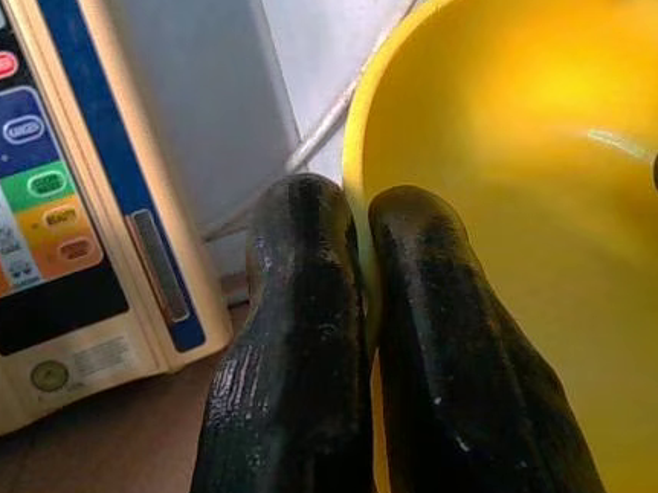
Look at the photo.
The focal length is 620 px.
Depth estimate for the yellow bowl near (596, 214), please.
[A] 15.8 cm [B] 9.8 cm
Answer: [A]
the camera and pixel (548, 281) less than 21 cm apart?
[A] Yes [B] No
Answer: [A]
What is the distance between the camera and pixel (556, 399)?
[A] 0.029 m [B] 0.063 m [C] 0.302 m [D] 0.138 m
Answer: [B]
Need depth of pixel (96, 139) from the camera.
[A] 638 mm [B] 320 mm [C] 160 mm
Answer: [B]
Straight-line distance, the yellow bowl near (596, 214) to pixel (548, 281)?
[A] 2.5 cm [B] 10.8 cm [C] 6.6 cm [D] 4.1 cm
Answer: [A]
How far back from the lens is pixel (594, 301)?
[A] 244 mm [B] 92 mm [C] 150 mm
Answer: [C]
